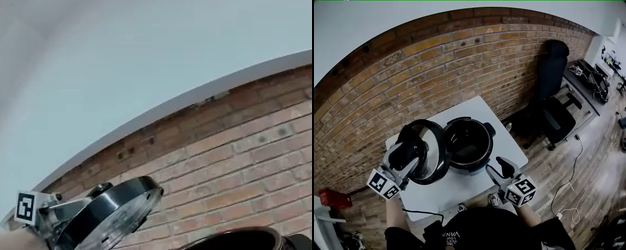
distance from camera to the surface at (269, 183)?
18.0 inches.
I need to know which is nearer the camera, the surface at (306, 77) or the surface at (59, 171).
The surface at (306, 77).
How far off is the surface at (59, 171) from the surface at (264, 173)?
41.6 inches.
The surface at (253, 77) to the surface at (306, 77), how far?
10.0 inches.
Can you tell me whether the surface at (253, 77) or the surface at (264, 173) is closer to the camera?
The surface at (264, 173).
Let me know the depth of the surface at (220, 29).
25.0 inches.
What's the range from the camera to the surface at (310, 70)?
20.4 inches.
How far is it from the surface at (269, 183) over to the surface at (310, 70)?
21.0 inches.
